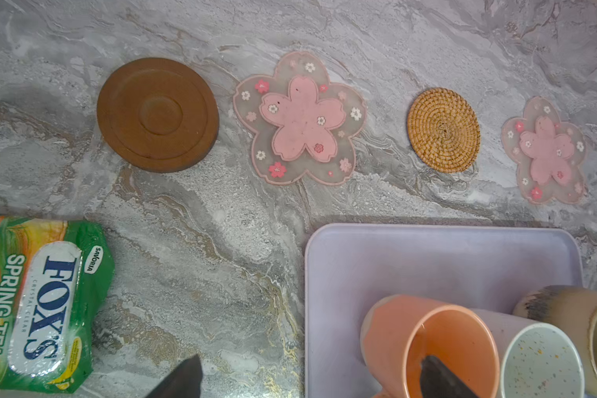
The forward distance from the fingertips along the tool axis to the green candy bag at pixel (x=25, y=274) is 106 mm.
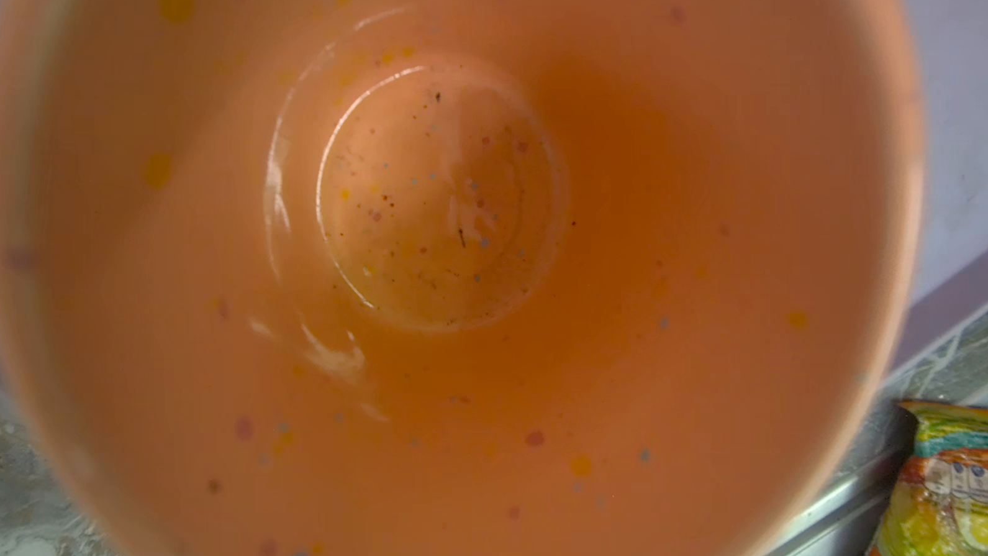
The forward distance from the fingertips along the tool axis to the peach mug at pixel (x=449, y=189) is 56 mm.
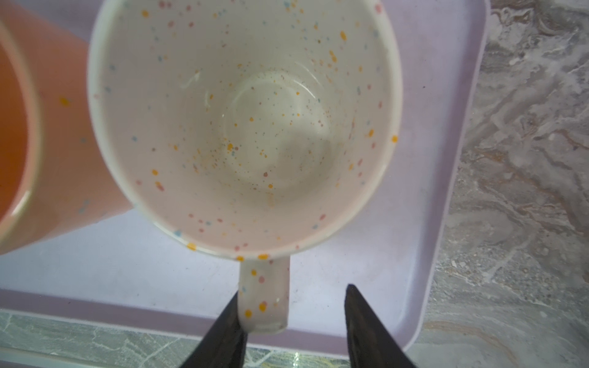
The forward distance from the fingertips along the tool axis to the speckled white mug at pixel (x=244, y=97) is 85 mm.
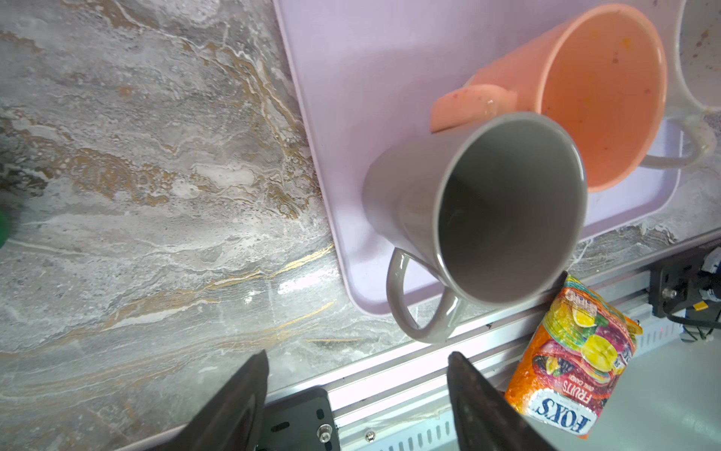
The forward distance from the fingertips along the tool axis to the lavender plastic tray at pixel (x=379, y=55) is 163 mm.
